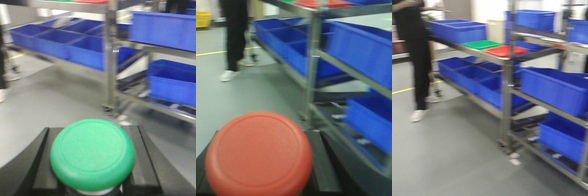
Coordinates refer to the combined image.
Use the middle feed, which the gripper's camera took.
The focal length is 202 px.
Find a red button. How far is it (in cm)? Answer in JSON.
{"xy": [259, 153], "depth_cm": 7.5}
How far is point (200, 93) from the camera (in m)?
2.00
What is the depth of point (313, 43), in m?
1.26
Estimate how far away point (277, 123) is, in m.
0.09
